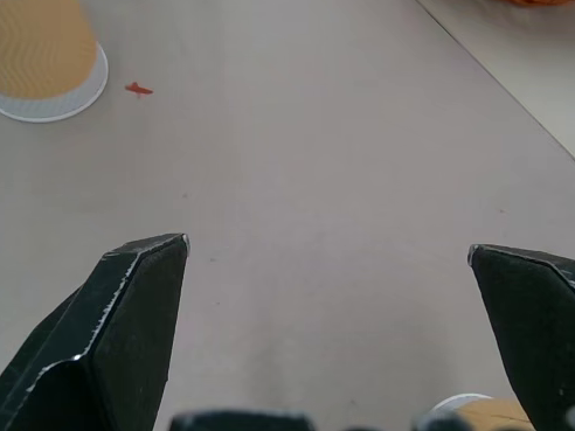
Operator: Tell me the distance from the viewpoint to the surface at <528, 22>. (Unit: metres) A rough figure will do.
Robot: 0.37 m
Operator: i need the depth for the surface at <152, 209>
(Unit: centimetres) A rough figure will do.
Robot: 25 cm
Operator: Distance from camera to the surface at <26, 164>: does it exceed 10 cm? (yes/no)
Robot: Yes
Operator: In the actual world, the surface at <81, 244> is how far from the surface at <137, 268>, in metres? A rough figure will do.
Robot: 0.18 m
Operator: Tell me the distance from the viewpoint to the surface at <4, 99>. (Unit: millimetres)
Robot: 256 mm
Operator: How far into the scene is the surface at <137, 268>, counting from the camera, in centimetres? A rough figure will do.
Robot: 7 cm
